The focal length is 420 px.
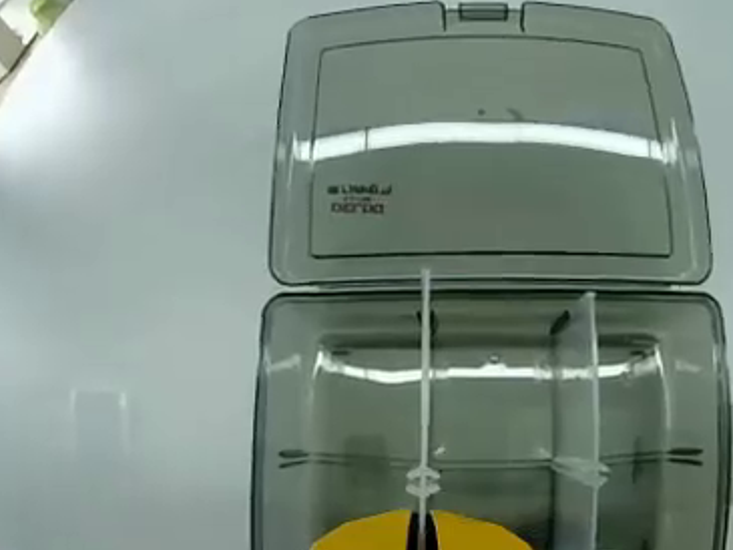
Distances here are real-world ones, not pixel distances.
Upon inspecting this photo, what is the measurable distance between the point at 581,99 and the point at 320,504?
0.19 metres

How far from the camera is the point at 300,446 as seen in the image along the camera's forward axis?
161 mm

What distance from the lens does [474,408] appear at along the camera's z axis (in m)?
0.16

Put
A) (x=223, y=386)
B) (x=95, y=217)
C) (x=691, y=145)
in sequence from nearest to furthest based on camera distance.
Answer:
(x=691, y=145) < (x=223, y=386) < (x=95, y=217)

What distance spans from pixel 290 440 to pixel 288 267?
0.07m

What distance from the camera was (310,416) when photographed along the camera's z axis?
0.558ft

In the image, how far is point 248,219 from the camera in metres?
0.22

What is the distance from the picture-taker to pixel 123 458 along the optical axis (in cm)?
18.4

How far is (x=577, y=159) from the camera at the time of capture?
5.29 inches

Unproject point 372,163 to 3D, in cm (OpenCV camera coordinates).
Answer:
(0.2, -4.1, 15.3)

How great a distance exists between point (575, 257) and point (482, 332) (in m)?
0.05

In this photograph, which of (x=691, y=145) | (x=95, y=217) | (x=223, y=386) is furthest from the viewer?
(x=95, y=217)

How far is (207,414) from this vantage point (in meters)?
0.18

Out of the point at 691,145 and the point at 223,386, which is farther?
the point at 223,386

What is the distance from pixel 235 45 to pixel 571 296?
1.005 feet

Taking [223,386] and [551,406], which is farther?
[223,386]

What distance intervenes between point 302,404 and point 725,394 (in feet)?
0.56

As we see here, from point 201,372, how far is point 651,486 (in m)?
0.21

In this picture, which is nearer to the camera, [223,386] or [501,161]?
[501,161]

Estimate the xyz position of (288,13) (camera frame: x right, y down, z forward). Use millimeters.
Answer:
(-68, -215, 294)

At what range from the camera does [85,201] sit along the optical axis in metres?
0.27

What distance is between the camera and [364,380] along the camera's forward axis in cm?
17.2

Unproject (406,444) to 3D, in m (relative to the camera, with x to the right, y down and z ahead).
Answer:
(0.015, 0.067, 0.158)
